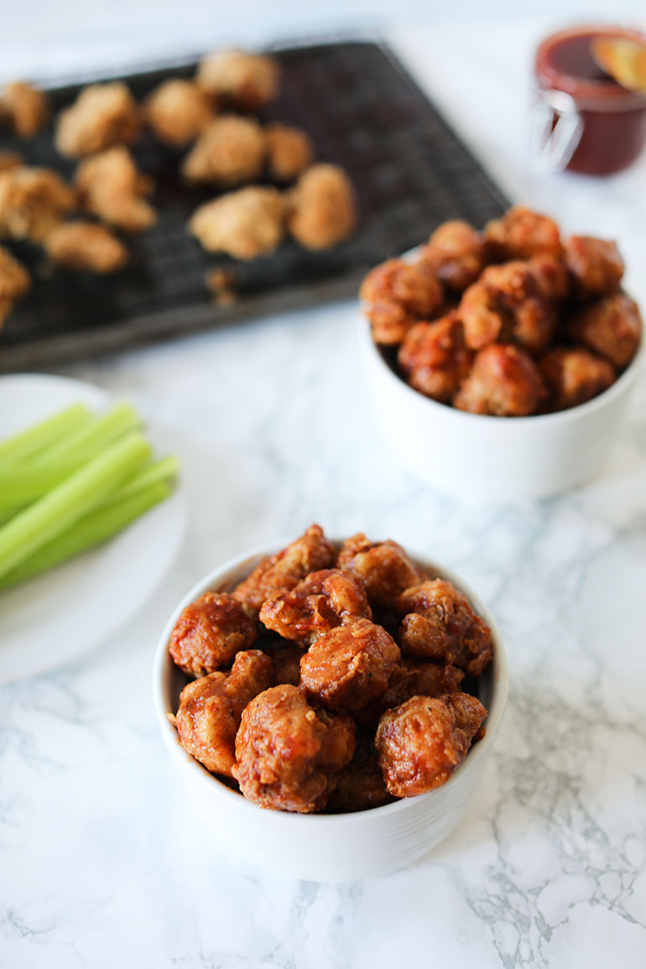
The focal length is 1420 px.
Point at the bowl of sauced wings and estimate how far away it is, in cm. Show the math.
Location: (331, 702)
Edges: (157, 656), (491, 746)
Apparent size = √((491 − 157)² + (746 − 656)²) = 346 px
True size ≈ 11.8 cm
Distance from the camera = focal length × true size / apparent size = 1420 × 11.8 / 346 = 48.4 cm
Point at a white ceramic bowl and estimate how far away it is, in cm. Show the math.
Location: (336, 830)
Edges: (158, 723), (458, 819)
Apparent size = √((458 − 158)² + (819 − 723)²) = 315 px
True size ≈ 10.5 cm
Distance from the camera = focal length × true size / apparent size = 1420 × 10.5 / 315 = 47.3 cm
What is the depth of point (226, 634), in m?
0.506
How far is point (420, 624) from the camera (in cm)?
49.5
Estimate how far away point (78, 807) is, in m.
0.557
